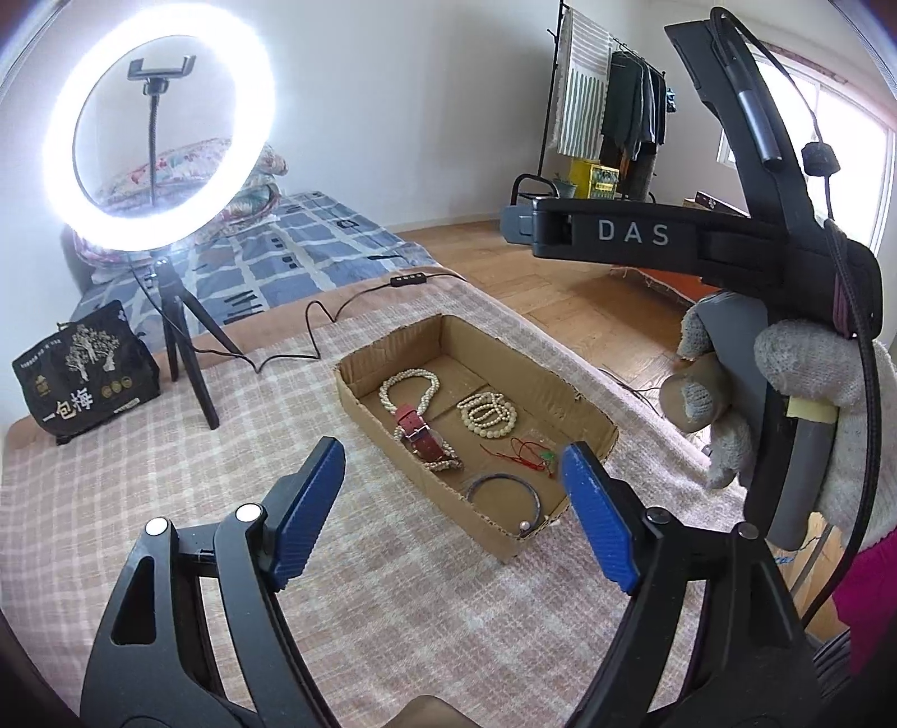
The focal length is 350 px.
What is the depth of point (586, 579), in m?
0.236
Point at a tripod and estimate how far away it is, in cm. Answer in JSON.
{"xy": [175, 297], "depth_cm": 29.7}
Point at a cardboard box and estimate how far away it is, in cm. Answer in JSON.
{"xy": [471, 362], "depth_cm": 43.3}
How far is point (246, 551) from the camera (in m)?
0.059
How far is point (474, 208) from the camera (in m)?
2.026
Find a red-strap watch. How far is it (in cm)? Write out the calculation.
Location: (419, 433)
Edge pixels: (401, 405), (438, 461)
Apparent size = √((438 − 401)² + (461 − 405)²) = 67 px
Physical size ≈ 6.1 cm
Distance = focal length × physical size ÷ apparent size = 350 × 6.1 ÷ 67 = 31.9 cm
